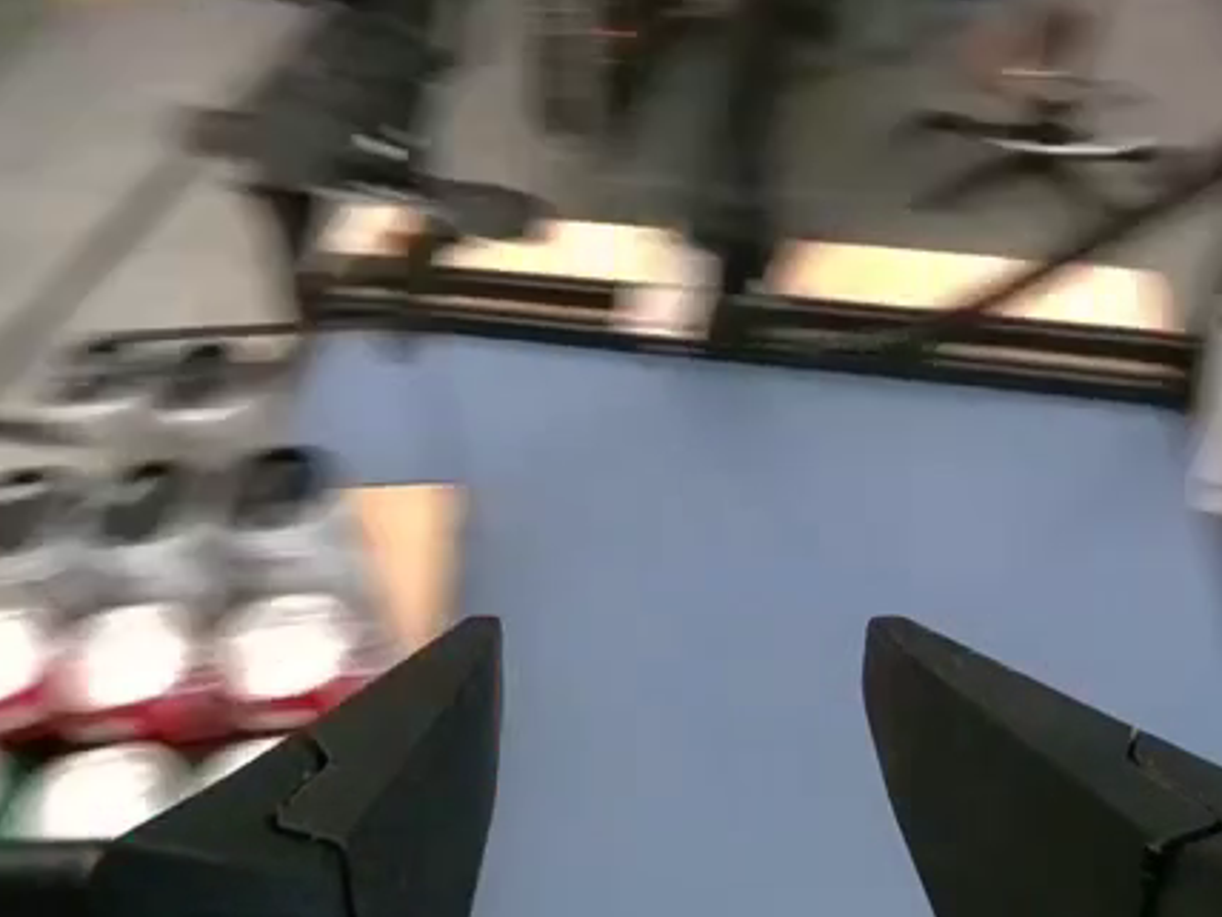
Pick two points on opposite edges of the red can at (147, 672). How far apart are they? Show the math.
Real span ≈ 6.9 cm
Edges: (58, 672), (212, 672)
Span in pixels = 212 - 58 = 154 px
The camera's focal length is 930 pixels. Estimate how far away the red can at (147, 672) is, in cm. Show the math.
Distance = focal length * real span / span in pixels = 930 * 6.9 / 154 = 41.7 cm
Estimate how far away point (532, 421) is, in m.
0.75
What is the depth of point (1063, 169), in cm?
238.2
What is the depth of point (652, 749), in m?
0.56
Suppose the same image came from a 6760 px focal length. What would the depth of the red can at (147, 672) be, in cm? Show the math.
Distance = focal length * real span / span in pixels = 6760 * 6.9 / 154 = 302.9 cm
